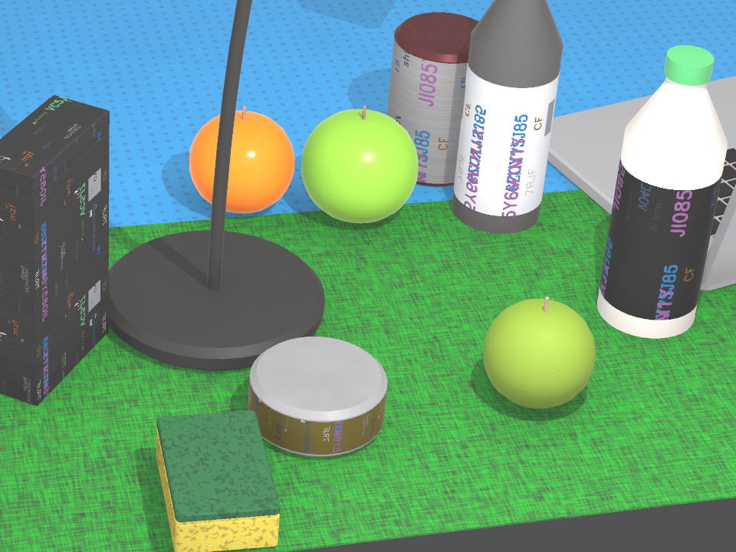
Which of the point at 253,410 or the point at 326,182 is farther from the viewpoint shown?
the point at 326,182

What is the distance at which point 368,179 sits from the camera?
4.822 feet

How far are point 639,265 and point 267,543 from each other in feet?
1.10

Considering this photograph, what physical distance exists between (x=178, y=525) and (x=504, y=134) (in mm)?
417

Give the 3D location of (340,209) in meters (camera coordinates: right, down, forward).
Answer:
(-0.020, -0.046, 1.486)

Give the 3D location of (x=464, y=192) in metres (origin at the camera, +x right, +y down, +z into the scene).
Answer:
(0.069, -0.060, 1.516)

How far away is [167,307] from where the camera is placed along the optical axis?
138.4cm

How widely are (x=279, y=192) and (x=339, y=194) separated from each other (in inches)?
1.86

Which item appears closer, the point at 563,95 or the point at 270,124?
the point at 270,124

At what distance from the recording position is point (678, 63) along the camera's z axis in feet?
4.38

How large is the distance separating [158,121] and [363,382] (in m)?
0.40

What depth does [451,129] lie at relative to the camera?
1.54 meters

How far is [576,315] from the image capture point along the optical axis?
1336 mm

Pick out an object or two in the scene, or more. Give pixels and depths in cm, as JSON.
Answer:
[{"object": "bottle", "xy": [664, 203], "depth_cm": 136.7}, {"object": "box", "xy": [53, 244], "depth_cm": 127.2}]

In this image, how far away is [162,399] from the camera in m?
1.33

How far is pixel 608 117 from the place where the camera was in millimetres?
1649

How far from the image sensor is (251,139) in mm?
1477

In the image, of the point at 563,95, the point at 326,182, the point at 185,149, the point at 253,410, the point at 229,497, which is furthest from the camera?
the point at 563,95
